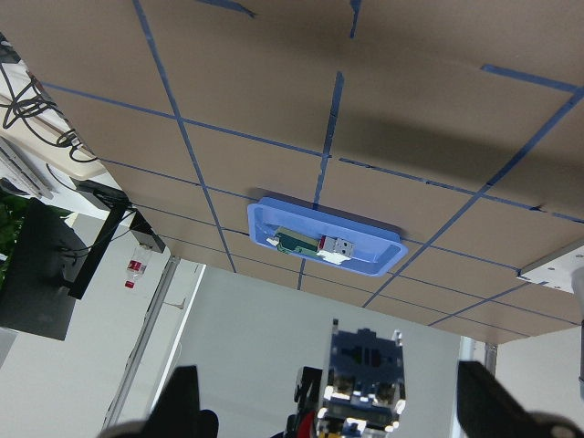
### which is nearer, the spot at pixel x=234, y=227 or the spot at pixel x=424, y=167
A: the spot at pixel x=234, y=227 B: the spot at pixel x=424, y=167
B

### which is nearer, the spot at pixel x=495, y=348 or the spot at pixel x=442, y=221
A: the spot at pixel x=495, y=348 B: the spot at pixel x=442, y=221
B

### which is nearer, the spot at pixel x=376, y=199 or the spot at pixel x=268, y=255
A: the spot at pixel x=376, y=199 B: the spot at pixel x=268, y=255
A

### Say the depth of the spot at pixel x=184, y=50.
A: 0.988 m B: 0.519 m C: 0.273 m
B

